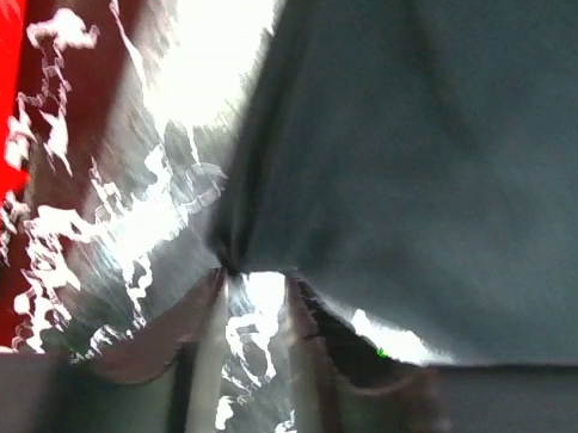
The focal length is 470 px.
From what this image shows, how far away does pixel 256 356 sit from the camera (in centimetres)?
20.4

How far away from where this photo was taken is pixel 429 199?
0.447ft

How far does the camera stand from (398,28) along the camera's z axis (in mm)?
116

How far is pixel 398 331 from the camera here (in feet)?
0.541

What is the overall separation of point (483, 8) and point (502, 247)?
0.219 ft

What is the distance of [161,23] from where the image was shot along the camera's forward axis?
0.130 meters

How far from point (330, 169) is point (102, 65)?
0.252ft

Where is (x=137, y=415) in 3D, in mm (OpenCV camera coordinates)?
(-25, 32, 73)

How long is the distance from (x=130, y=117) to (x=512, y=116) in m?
0.112

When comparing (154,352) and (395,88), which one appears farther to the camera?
(395,88)

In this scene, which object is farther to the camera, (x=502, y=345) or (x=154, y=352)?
(x=502, y=345)

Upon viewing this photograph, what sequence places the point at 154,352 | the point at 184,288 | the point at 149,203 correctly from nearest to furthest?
the point at 154,352 → the point at 184,288 → the point at 149,203

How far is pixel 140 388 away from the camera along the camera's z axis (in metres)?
0.075

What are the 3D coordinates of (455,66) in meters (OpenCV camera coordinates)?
(0.040, -0.037, 0.116)

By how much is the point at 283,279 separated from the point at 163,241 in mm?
49

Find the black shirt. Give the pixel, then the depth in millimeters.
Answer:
[437, 137], 127 millimeters

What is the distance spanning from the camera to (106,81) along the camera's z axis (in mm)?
143

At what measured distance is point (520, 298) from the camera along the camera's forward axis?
0.148 meters
